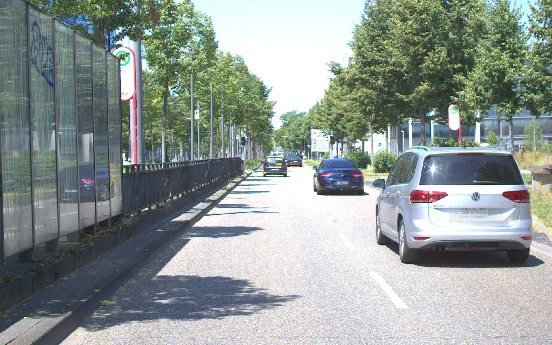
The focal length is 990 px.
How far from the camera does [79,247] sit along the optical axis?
12.4 m

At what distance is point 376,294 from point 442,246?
6.38 ft

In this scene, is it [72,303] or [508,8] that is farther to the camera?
[508,8]

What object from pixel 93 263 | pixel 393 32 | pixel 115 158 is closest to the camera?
pixel 93 263

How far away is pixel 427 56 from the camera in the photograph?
153 feet

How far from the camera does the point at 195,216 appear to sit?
22.4 metres

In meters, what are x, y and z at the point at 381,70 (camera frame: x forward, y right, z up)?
(56.85, 6.16, 5.63)

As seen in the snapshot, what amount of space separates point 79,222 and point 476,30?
36.7 m

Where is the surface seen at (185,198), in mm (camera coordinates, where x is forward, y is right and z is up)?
(26313, -2374, -777)

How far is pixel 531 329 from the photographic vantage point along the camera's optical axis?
890cm

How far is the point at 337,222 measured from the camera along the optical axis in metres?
22.9

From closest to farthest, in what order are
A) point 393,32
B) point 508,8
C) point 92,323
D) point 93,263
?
point 92,323 < point 93,263 < point 508,8 < point 393,32

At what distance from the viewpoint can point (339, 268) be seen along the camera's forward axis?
13551 mm

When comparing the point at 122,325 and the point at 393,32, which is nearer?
the point at 122,325

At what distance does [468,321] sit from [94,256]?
5.08 meters

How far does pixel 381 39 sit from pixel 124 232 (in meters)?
43.9

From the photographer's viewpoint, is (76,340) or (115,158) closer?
(76,340)

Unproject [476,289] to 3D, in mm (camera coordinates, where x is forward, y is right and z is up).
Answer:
(11411, 2345, -1387)

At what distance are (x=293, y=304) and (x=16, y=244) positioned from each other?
2886 millimetres

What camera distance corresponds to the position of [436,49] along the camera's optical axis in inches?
1832

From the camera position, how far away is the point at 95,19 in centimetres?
1699

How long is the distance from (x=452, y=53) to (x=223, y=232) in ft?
97.1

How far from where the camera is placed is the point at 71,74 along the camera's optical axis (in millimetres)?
12156
